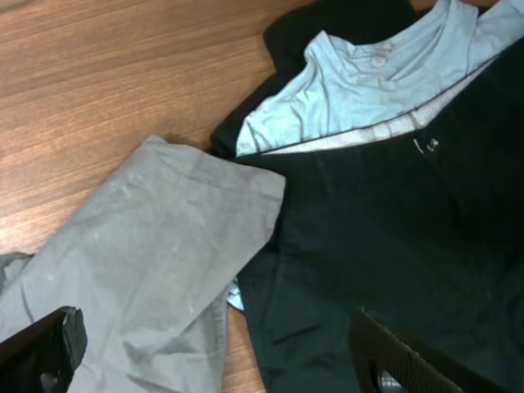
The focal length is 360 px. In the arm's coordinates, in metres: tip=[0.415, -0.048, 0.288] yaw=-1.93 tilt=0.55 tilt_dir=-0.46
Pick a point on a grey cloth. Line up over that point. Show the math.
Grey cloth: pixel (144, 258)
Going straight down, the gripper lands at: (202, 262)
Offset right in the picture ≈ -0.056 m
Offset up in the picture ≈ 0.005 m
Picture right, in the arm's axes = (cos(yaw), sin(yaw)) = (cos(-1.93), sin(-1.93)) = (-0.352, -0.936)
Picture up, in the arm's axes = (-sin(yaw), cos(yaw)) = (0.936, -0.352)
Move = offset right × picture right + offset up × picture up = -0.056 × (-0.352, -0.936) + 0.005 × (0.936, -0.352) = (0.024, 0.051) m
Target = tip + move = (0.415, -0.048) + (0.024, 0.051) = (0.439, 0.003) m
Length of the move = √(0.024² + 0.051²) = 0.056 m
Lined up already (within 0.02 m)? 0.056 ≥ 0.02, so no
